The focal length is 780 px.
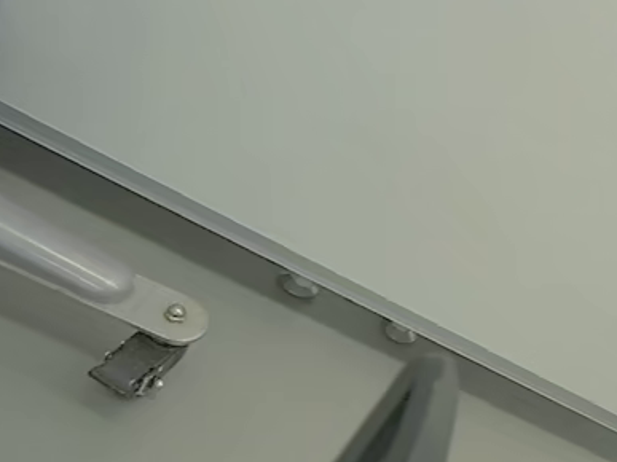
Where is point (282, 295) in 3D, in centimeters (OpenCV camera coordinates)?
(-2.2, 6.3, 81.0)

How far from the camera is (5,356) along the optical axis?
0.661 m

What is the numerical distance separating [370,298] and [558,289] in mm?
174

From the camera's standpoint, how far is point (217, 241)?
833 millimetres

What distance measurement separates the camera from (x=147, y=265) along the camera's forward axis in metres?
0.778

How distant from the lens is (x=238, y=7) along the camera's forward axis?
0.625 meters

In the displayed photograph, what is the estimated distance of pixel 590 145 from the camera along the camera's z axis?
597mm

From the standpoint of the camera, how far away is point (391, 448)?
0.089 meters

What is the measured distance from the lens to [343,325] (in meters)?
0.811

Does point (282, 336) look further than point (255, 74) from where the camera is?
Yes

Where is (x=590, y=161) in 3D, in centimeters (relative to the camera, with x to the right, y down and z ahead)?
(21.8, -6.1, 60.2)

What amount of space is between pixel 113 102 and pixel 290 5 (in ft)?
0.563

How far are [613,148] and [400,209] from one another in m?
0.187

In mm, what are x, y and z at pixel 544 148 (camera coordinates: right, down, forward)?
(181, -69, 609)

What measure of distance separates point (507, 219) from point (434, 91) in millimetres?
123

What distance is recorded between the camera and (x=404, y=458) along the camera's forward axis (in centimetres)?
8.5

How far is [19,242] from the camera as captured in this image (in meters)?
0.622

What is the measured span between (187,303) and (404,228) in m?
0.181

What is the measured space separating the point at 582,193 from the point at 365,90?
0.187 metres
